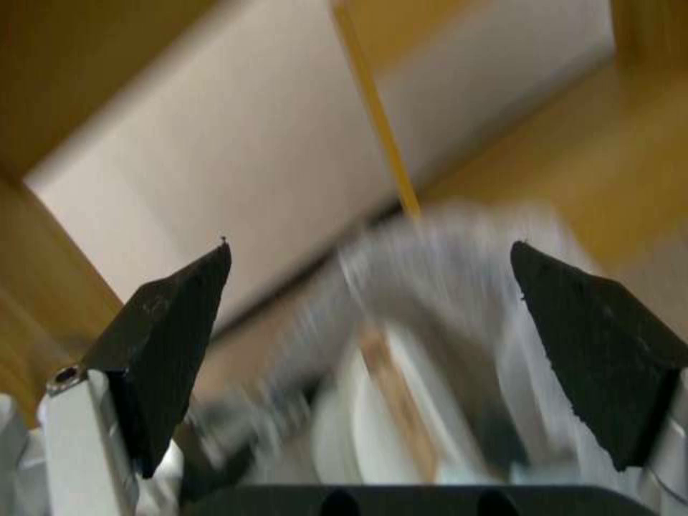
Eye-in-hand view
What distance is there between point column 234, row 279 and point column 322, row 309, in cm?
86.7 cm
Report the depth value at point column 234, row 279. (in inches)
41.5 in
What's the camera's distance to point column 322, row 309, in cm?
25.0 cm
